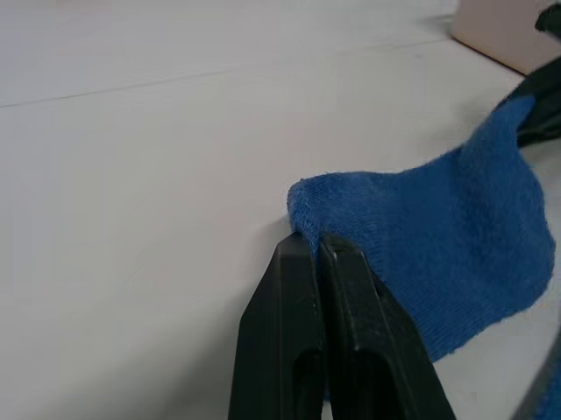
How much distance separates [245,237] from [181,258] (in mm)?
25

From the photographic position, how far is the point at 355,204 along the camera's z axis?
121mm

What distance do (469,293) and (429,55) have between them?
11.19 inches

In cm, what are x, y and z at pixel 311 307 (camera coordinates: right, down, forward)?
(0.6, 1.8, 6.4)

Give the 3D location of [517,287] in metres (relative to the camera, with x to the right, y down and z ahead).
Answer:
(0.081, 0.027, 0.117)

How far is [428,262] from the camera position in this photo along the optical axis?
11.7cm

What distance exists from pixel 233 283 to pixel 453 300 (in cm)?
7.2

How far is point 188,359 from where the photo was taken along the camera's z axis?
0.101 meters

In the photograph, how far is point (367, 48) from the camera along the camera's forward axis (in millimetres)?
314

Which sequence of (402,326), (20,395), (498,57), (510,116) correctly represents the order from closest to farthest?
1. (402,326)
2. (20,395)
3. (510,116)
4. (498,57)

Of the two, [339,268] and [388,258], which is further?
[388,258]

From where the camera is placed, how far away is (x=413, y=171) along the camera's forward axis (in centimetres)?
15.0

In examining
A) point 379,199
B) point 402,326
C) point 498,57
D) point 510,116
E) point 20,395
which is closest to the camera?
point 402,326

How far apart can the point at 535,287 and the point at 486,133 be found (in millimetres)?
74

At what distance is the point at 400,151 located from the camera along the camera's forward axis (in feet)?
0.643

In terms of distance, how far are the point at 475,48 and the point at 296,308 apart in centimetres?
39.7

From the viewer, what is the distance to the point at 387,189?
0.135 metres

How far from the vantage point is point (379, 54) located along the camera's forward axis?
307 millimetres

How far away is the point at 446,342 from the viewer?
0.341ft

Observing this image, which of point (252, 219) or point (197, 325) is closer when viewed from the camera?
point (197, 325)

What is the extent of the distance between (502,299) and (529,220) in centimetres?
3.4

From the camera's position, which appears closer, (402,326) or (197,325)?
(402,326)

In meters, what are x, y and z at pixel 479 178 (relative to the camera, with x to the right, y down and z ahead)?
(0.080, -0.012, 0.138)
